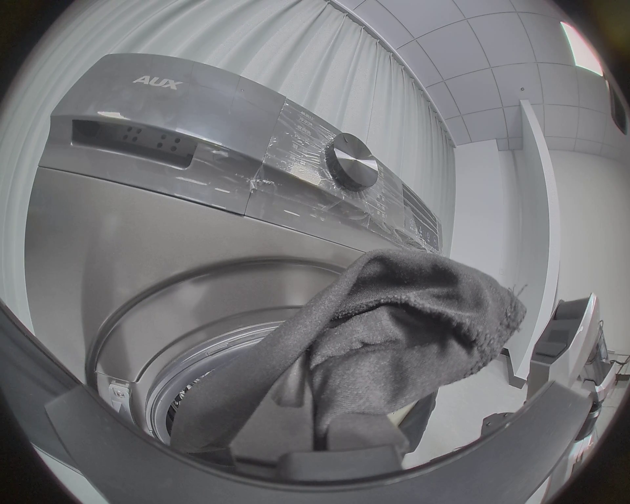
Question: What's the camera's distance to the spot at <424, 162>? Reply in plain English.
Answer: The distance from the camera to the spot at <424, 162> is 131.0 cm.

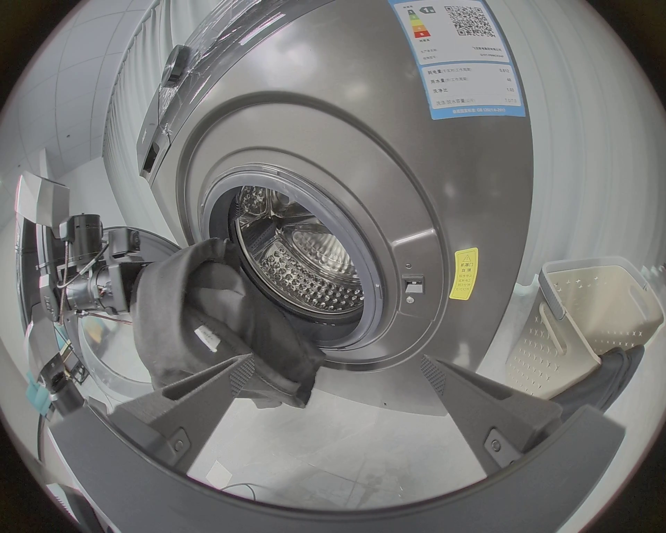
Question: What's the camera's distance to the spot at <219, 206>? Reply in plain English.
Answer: The distance from the camera to the spot at <219, 206> is 23.7 cm.

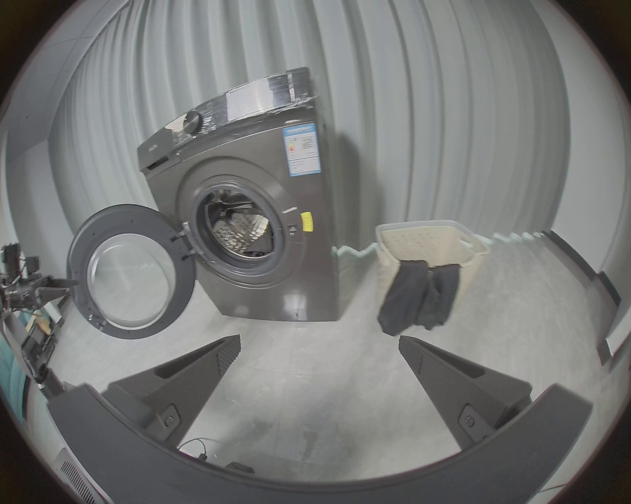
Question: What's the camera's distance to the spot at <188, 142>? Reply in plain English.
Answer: The distance from the camera to the spot at <188, 142> is 32.4 cm.

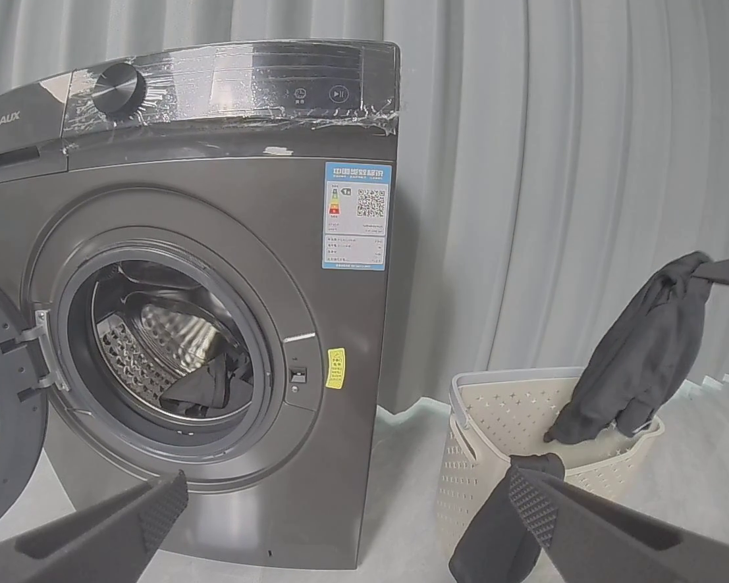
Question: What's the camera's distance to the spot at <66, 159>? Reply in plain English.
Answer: The distance from the camera to the spot at <66, 159> is 29.7 cm.

